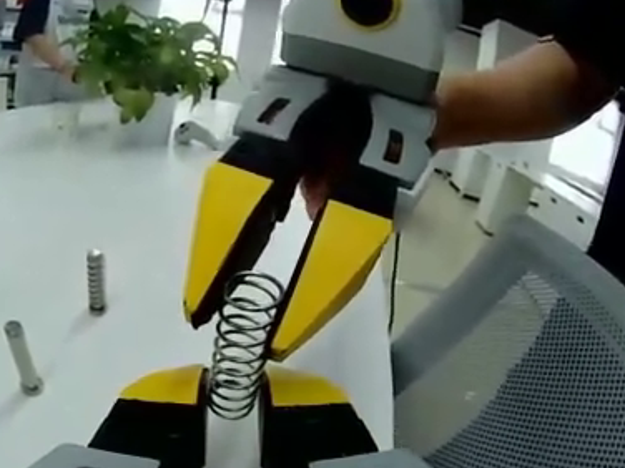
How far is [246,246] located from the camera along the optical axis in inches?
3.71

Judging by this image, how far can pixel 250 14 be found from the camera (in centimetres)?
446.0

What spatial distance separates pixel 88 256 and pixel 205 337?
0.11 m

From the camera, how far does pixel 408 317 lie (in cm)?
191.4

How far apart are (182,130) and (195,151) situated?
10.2 cm

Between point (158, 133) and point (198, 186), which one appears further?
point (158, 133)

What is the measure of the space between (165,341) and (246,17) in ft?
17.79

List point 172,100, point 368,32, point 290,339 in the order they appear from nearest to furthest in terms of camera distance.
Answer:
point 290,339 → point 368,32 → point 172,100

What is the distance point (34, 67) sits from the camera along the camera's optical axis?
95.0 centimetres

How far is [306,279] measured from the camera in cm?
8.4

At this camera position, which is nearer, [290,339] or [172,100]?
[290,339]

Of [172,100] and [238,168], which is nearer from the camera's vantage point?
[238,168]

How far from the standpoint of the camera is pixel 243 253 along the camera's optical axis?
92 millimetres

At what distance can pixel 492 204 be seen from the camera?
3640mm

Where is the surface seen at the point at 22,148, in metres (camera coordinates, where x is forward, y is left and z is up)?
(0.527, 0.593, 0.170)

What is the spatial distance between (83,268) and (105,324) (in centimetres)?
8.5

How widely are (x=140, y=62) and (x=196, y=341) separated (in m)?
0.65

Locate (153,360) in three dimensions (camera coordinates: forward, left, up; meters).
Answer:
(0.223, 0.109, -0.095)

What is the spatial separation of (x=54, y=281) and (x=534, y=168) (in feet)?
15.92

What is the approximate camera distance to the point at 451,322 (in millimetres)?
290

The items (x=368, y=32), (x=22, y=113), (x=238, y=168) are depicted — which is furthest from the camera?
(x=22, y=113)

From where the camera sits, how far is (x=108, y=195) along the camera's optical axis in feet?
1.44

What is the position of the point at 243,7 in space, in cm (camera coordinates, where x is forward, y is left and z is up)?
(429.1, 87.9, 331.1)
